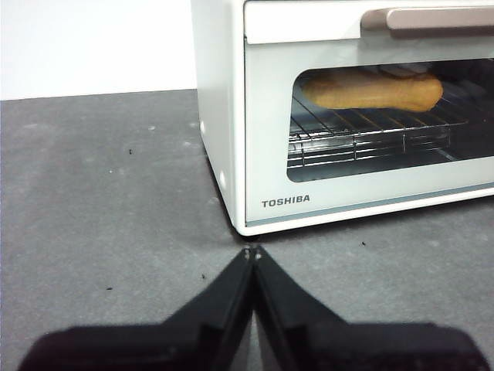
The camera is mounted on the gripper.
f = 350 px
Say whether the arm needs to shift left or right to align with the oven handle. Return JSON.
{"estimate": "right"}
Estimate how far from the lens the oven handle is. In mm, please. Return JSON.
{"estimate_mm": 221}
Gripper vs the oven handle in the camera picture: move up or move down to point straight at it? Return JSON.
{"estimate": "up"}
